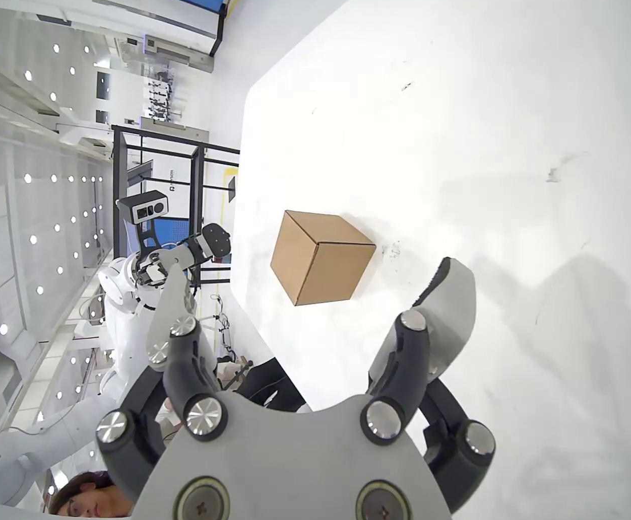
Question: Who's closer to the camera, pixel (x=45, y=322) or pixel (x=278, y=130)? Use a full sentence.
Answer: In the comparison between pixel (x=45, y=322) and pixel (x=278, y=130), the closer to the camera is pixel (x=278, y=130).

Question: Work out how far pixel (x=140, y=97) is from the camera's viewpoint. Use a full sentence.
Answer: Judging by eye, pixel (x=140, y=97) is 3.69 metres from the camera.

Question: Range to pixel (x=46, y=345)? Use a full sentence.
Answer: From where the picture was taken, pixel (x=46, y=345) is about 3.36 metres away.

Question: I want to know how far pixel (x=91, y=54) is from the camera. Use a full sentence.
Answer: The depth of pixel (x=91, y=54) is 3.31 metres.

